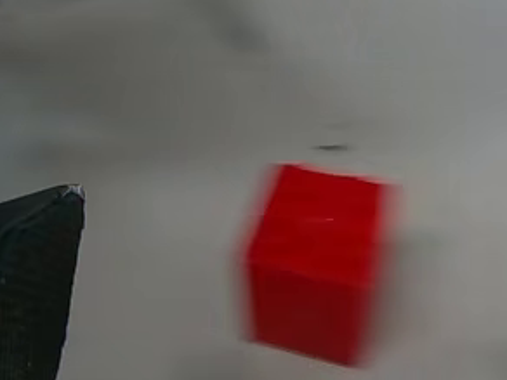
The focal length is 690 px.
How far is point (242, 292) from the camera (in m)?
0.154
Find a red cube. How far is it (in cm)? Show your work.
Position in the image: (313, 259)
Endpoints: (295, 351), (329, 173)
Span in pixels = √((329 − 295)² + (351 − 173)²) = 181 px
Real span ≈ 4.2 cm
Distance = focal length × real span ÷ span in pixels = 690 × 4.2 ÷ 181 = 16.0 cm
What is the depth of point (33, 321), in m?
0.080
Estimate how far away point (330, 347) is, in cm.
15.8
